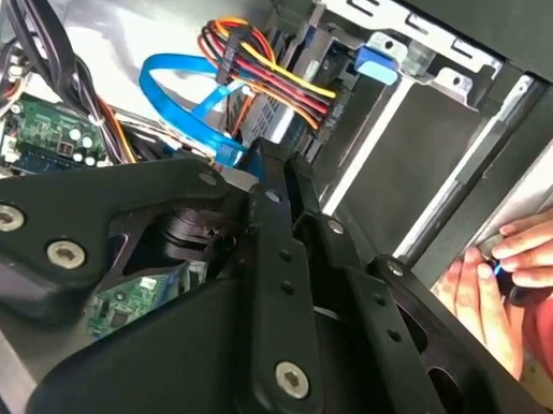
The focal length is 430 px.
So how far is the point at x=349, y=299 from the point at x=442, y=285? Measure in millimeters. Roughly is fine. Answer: ~415 mm
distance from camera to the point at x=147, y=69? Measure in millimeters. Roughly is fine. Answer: ~170 mm
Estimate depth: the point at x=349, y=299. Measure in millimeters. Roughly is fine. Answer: ~94 mm
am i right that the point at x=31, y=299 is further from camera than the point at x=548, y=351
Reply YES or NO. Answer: NO
